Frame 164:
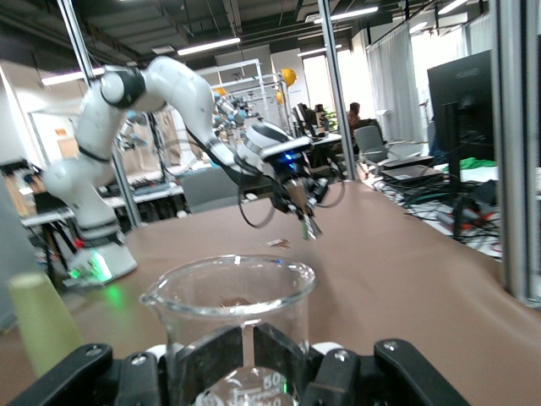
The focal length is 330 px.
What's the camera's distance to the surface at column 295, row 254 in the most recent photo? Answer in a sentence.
The z-distance from the camera to the surface at column 295, row 254 in the most recent photo is 95.8 centimetres.
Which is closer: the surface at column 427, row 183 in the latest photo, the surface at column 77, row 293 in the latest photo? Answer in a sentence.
From the camera's viewpoint, the closer of the surface at column 427, row 183 in the latest photo and the surface at column 77, row 293 in the latest photo is the surface at column 77, row 293 in the latest photo.
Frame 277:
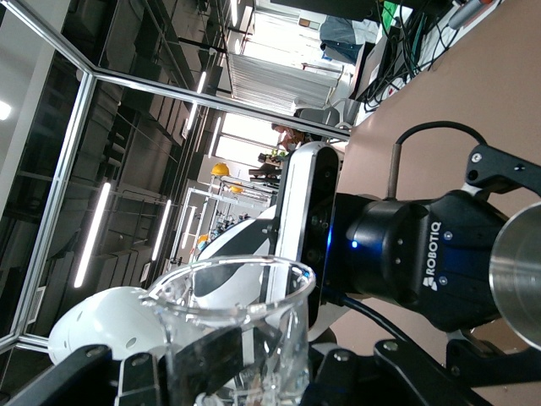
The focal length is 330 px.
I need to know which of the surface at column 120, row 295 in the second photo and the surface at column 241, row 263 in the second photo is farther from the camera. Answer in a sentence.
Between the surface at column 120, row 295 in the second photo and the surface at column 241, row 263 in the second photo, the object deeper in the scene is the surface at column 120, row 295 in the second photo.
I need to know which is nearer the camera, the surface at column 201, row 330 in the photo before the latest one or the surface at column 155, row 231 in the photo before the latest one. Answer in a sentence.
Looking at the surface at column 201, row 330 in the photo before the latest one and the surface at column 155, row 231 in the photo before the latest one, the camera sits closer to the surface at column 201, row 330 in the photo before the latest one.
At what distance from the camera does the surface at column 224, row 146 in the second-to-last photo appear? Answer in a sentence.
The surface at column 224, row 146 in the second-to-last photo has a depth from the camera of 76.7 centimetres.
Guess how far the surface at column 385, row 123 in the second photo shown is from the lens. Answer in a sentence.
The estimated depth of the surface at column 385, row 123 in the second photo shown from the camera is 101.7 centimetres.
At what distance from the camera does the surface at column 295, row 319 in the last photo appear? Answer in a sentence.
From the lens, the surface at column 295, row 319 in the last photo is about 10.1 centimetres away.
